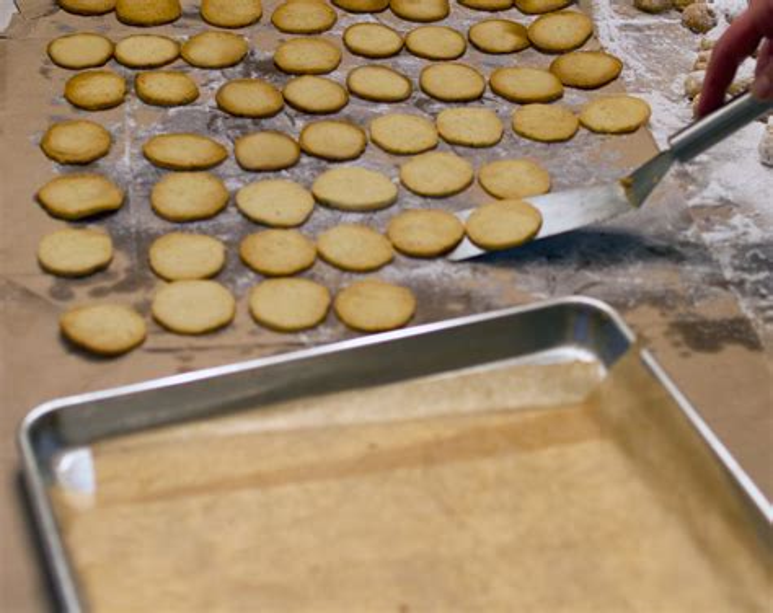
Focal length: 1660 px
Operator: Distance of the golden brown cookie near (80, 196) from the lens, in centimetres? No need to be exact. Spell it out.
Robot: One hundred one centimetres
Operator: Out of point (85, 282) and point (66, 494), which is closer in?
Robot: Point (66, 494)
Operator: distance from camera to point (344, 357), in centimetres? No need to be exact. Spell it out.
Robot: Eighty-nine centimetres
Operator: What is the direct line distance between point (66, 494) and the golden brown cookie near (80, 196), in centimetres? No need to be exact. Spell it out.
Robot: Twenty-four centimetres
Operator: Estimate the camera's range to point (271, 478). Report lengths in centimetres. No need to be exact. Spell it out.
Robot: Eighty-six centimetres
